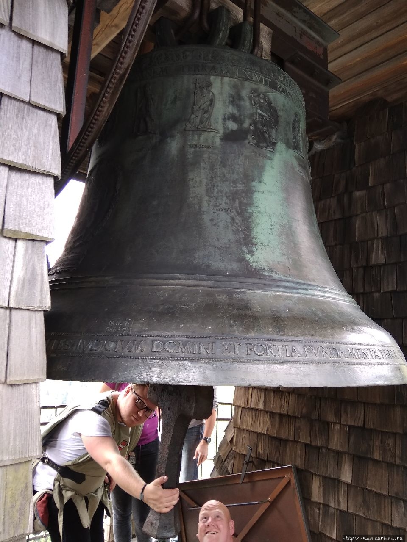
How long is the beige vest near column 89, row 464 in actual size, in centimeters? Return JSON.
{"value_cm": 60}
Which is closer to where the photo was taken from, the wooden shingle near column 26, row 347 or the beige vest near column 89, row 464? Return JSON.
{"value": "wooden shingle"}
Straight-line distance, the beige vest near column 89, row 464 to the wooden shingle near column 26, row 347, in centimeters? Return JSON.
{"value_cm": 122}
